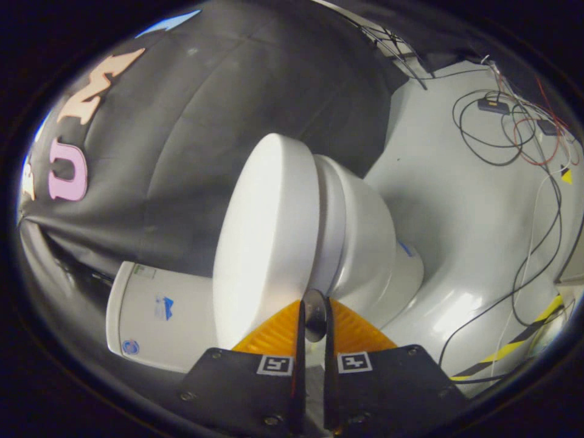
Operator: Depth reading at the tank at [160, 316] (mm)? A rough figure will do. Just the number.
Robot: 330
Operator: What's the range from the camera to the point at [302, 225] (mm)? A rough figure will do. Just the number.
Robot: 137
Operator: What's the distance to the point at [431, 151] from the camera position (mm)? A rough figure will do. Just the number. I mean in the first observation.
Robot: 469
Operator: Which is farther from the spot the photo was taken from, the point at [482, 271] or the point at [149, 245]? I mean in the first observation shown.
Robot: point at [149, 245]
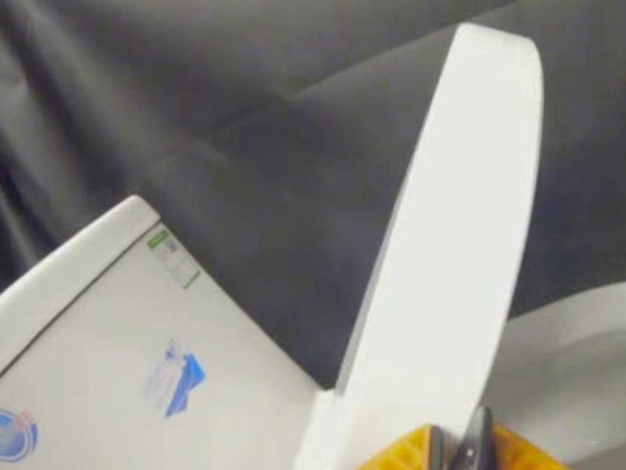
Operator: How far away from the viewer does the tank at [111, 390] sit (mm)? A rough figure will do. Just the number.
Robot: 365
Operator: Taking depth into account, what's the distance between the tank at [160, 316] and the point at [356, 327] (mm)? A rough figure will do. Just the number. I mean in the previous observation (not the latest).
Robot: 457
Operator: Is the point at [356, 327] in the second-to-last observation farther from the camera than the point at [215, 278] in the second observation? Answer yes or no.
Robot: no
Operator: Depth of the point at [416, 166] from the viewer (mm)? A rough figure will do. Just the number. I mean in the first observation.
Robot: 509
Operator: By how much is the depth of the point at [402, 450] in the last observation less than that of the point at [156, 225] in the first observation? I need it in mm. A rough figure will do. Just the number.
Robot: 516
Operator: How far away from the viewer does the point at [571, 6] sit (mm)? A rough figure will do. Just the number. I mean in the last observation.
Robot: 495
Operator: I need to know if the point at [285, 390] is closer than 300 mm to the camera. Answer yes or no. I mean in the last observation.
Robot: no
